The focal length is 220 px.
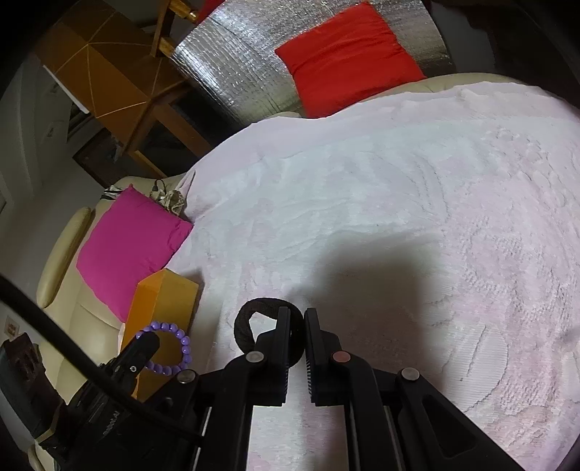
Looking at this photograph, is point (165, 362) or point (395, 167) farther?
point (165, 362)

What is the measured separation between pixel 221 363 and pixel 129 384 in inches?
4.81

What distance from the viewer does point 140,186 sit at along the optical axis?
859 millimetres

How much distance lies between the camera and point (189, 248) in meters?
0.482

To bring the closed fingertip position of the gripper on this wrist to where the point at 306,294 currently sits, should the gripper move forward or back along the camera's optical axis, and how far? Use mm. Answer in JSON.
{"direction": "forward", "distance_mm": 75}

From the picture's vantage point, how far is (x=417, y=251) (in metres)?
0.158

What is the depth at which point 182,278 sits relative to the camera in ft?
1.014

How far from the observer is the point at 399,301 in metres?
0.147

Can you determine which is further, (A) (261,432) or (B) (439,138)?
(B) (439,138)

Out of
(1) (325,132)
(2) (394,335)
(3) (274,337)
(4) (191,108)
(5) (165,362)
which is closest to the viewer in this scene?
(3) (274,337)

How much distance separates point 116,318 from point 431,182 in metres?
0.880

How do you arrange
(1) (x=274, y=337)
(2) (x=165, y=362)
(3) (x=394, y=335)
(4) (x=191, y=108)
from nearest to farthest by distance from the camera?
(1) (x=274, y=337), (3) (x=394, y=335), (2) (x=165, y=362), (4) (x=191, y=108)

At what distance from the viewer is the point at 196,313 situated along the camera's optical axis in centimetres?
31.6

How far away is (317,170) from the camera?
324mm

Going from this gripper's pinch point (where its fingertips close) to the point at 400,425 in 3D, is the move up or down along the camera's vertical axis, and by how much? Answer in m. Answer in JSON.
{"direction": "down", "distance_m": 0.016}

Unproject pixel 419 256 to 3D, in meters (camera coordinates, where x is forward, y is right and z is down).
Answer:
(0.154, 0.098, 0.000)

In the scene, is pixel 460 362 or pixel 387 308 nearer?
pixel 460 362

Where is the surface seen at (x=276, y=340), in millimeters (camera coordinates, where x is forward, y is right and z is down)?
(89, -7, 36)

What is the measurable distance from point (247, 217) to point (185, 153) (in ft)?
2.499

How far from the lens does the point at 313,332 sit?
0.306ft

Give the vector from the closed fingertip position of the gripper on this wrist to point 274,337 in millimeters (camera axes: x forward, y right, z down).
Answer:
(-37, -9, -1)

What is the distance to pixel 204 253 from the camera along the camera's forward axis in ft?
1.327

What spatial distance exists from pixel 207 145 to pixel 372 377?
1.030 m

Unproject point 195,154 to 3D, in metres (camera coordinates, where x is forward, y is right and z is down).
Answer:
(0.870, -0.448, -0.458)

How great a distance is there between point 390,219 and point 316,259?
0.082m

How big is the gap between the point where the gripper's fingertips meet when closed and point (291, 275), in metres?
0.101

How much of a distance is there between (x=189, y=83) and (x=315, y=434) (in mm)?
1220
